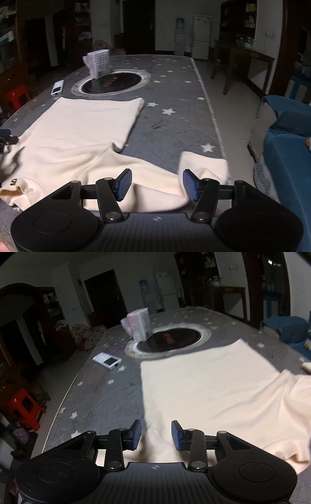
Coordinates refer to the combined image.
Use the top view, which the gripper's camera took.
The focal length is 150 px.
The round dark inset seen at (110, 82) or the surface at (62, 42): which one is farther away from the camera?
the surface at (62, 42)
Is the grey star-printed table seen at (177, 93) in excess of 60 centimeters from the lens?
no
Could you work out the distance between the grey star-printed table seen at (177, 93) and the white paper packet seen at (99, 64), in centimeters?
37 centimeters
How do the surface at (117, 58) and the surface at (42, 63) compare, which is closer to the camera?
the surface at (117, 58)
